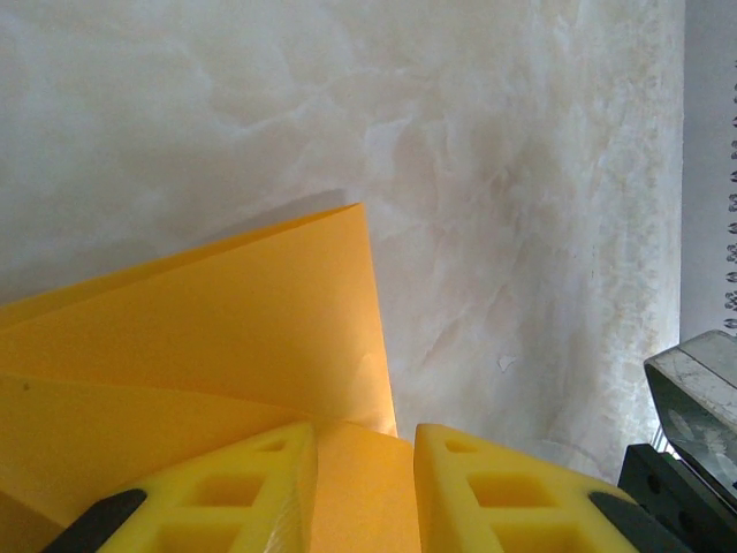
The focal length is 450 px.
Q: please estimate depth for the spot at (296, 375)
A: 9.5 cm
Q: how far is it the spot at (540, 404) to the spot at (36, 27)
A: 21.5 cm
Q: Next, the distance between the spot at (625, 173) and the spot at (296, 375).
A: 29.8 cm
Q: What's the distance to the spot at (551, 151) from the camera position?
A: 20.0 cm
